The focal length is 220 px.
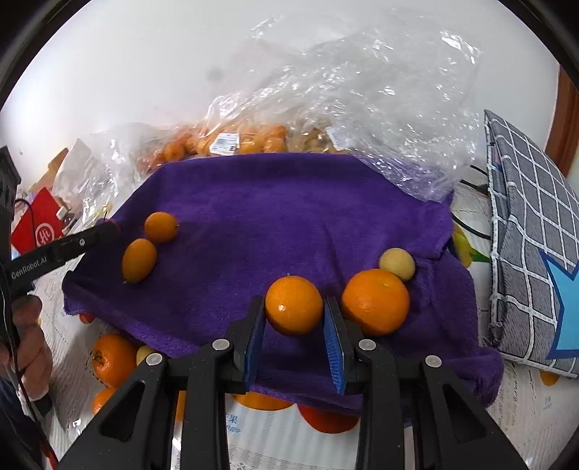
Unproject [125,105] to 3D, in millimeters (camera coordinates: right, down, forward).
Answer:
(-426, -358, 362)

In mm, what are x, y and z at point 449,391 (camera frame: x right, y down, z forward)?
(51, 47, 47)

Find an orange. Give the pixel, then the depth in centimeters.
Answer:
(294, 306), 10.4 centimeters

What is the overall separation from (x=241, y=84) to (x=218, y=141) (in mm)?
112

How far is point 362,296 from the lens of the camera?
0.11 metres

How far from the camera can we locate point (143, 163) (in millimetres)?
303

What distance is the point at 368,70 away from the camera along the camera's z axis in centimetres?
18.7

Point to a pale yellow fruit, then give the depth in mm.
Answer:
(397, 263), 134 mm

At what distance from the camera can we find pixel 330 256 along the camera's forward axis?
0.545ft

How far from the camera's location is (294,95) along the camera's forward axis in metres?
0.28

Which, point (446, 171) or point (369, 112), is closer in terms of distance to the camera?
point (446, 171)

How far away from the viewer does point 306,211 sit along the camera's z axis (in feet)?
0.67

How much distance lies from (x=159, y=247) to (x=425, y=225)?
0.24m

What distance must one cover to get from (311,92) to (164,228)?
26.0 centimetres

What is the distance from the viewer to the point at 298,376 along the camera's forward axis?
3.39 inches

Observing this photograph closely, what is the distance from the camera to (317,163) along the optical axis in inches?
8.62

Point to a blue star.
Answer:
(568, 310)

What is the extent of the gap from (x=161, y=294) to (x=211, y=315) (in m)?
0.05

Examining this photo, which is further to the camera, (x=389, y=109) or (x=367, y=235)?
(x=389, y=109)

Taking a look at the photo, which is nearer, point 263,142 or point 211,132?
point 263,142
